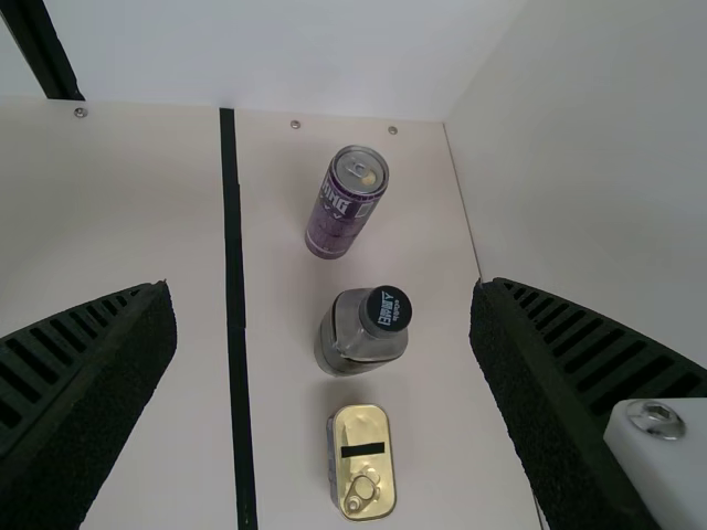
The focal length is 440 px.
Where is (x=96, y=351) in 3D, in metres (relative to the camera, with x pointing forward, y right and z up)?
(0.083, -0.050, -0.017)

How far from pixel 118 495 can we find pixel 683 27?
0.601 meters

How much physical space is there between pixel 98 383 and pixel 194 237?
1.434ft

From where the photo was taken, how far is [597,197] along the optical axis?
1.322 feet

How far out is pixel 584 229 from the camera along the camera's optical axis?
41.8 centimetres

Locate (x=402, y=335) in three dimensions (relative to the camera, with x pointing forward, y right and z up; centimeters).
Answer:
(37.0, 4.1, -6.0)

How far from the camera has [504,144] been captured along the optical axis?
52.6 centimetres

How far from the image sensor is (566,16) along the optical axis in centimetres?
42.4

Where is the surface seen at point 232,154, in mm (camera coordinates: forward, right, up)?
(542, -152, 138)

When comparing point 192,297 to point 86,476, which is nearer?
point 86,476

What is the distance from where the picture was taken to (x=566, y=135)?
43.5 cm

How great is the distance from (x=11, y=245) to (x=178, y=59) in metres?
0.265

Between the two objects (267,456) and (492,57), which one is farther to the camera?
(492,57)

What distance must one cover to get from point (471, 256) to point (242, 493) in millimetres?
387

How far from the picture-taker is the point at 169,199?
50.0 cm

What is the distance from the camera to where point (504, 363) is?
93 millimetres

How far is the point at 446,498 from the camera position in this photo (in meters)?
0.457

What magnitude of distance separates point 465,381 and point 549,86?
0.338m

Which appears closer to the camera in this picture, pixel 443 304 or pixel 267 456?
pixel 267 456

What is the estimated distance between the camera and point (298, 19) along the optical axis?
0.459 m

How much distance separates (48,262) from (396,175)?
1.380ft

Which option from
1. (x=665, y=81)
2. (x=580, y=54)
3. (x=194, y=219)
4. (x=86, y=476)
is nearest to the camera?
(x=86, y=476)

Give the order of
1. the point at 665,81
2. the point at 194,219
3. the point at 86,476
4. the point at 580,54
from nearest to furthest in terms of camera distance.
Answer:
the point at 86,476 → the point at 665,81 → the point at 580,54 → the point at 194,219
